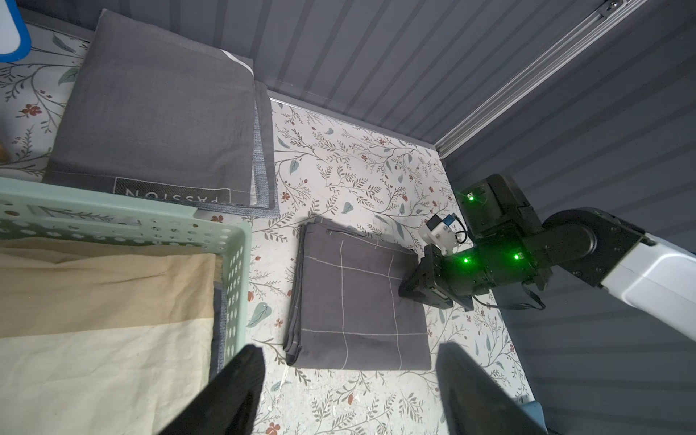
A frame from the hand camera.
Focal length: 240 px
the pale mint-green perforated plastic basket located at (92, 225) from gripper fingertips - 0.260 metres
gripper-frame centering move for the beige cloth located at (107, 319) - 0.192 metres to the left; 0.069 metres down
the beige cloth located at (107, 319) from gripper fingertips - 0.218 metres
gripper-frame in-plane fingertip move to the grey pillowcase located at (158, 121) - 0.236 metres to the left; 0.050 metres up
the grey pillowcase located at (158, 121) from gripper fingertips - 0.353 metres
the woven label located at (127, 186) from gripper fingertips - 0.300 metres
